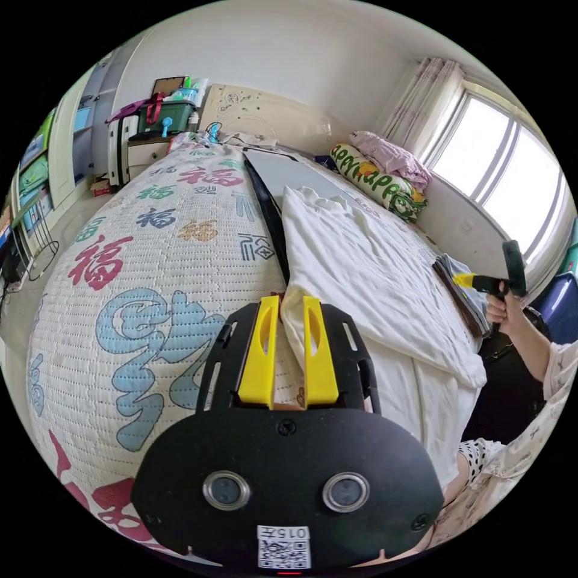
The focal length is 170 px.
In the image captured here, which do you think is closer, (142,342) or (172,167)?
(142,342)

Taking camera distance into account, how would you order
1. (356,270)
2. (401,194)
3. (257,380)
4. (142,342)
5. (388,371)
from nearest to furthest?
(257,380), (142,342), (388,371), (356,270), (401,194)

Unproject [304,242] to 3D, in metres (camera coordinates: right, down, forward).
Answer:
(0.029, -0.107, 0.331)

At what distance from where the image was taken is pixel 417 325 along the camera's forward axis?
301mm

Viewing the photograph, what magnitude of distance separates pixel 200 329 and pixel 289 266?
0.529ft

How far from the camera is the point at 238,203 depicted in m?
0.385

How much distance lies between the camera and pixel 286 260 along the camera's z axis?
291mm

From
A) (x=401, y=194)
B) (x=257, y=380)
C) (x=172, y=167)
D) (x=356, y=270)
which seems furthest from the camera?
(x=401, y=194)

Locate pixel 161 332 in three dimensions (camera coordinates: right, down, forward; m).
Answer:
(-0.153, 0.044, 0.164)

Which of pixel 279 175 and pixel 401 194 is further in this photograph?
pixel 401 194

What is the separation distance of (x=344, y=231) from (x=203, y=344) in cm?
41.7

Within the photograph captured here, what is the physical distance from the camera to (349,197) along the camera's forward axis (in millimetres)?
767

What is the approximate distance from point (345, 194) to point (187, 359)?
0.963 metres

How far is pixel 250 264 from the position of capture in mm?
270

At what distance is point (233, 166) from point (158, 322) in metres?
0.766

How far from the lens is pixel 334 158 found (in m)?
1.523

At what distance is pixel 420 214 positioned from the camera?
1.366 metres

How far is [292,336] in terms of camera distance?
8.25 inches

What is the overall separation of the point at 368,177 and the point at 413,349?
1.593 meters

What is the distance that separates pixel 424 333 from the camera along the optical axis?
296 mm

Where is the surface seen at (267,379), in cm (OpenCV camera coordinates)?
(-1.0, 3.6, 6.7)

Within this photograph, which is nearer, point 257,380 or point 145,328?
point 257,380

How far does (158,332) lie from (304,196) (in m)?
0.495
